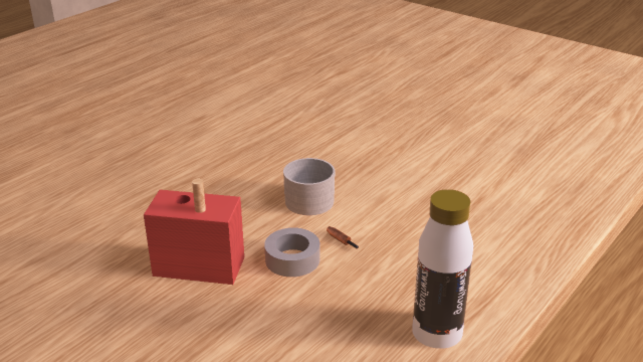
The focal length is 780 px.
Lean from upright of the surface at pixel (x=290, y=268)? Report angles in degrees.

0

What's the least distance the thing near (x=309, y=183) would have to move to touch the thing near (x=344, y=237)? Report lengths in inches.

1.3

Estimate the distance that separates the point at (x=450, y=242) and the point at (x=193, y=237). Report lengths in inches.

9.2

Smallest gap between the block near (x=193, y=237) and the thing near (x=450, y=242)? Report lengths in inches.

6.6

